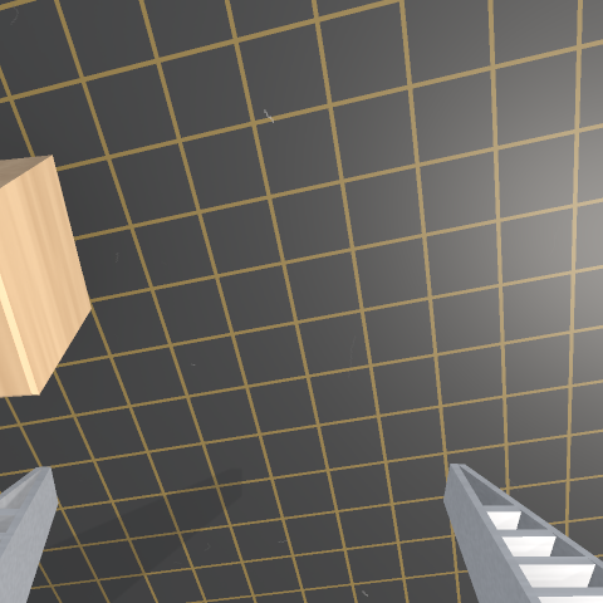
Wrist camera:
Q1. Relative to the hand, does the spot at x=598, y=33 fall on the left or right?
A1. Right

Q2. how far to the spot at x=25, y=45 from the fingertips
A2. 12.0 centimetres

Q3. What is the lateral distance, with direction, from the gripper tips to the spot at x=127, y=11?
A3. Left 2.9 centimetres

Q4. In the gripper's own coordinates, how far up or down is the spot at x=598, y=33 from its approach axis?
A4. Up 10.2 centimetres

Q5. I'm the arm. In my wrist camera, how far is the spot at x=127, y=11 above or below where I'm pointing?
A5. Up 10.7 centimetres

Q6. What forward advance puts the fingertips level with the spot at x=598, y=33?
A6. 3.5 centimetres

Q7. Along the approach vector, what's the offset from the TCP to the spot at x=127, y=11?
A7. 3.9 centimetres

